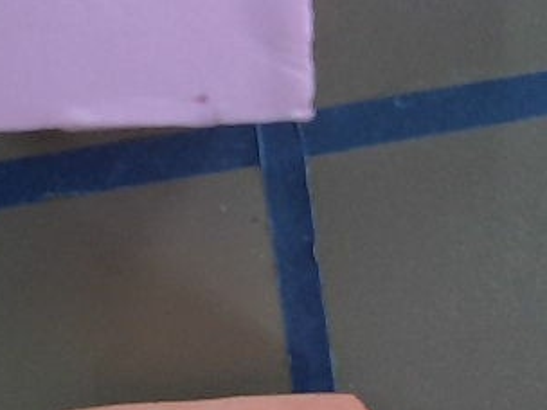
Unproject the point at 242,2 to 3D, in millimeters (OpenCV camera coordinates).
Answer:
(-4, -27, 111)

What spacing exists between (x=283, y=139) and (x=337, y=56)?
2.0 centimetres

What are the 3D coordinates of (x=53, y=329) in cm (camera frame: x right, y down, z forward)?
(-4.7, 2.7, 17.5)

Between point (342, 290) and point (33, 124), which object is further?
point (342, 290)

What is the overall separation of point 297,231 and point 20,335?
6.3cm

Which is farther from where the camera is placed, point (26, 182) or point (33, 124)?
point (26, 182)

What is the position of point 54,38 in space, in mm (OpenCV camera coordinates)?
(-29, -22, 107)

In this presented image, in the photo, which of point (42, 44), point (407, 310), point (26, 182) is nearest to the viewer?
point (42, 44)

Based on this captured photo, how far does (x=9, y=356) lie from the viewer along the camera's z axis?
0.571 ft

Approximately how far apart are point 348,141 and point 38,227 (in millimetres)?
67

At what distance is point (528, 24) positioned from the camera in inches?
7.13

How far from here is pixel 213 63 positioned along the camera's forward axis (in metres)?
0.112

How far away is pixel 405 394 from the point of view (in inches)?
7.62

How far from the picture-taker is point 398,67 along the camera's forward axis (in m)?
0.178

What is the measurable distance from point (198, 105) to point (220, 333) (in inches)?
3.20

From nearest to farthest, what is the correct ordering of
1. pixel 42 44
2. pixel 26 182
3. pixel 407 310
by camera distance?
pixel 42 44
pixel 26 182
pixel 407 310

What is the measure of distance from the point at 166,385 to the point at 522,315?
0.265ft

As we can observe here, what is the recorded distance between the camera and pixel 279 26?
0.112m

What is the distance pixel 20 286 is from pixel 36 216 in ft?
0.051

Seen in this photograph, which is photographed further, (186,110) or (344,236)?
(344,236)

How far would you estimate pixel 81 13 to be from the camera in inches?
4.20

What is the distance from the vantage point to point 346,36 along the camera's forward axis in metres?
0.174

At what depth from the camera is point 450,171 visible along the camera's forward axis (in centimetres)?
18.5
